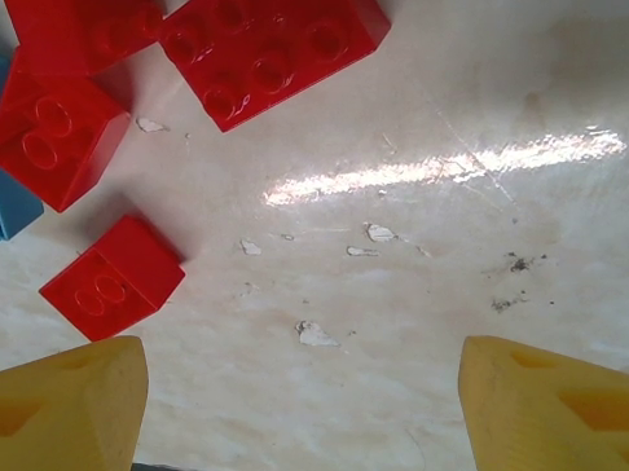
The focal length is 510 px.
If I poke the left side of the small red brick at x=111, y=277, as seen in the image, does it move closer to the red bricks? Return JSON.
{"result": "yes"}
Using a depth slice that isolates whichever of the small red brick at x=111, y=277 and the red bricks is nearer, would the slice exclude the red bricks? Return JSON.
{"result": "no"}
If the wrist camera rolled 180 degrees about its lens axis, on which side of the small red brick at x=111, y=277 would the red bricks appear, left or right? Return JSON.
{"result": "left"}
If they were matching objects, which would take up fewer pixels in this wrist-camera shot, the red bricks or the small red brick at x=111, y=277? Return JSON.
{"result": "the small red brick"}
